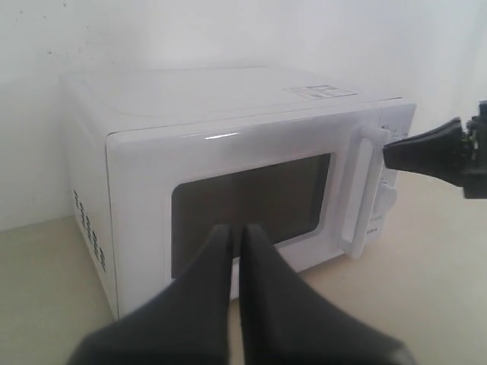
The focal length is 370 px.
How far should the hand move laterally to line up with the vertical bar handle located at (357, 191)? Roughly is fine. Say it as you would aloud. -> right by sixteen centimetres
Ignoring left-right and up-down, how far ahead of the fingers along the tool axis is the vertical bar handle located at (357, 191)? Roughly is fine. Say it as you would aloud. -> thirty-seven centimetres
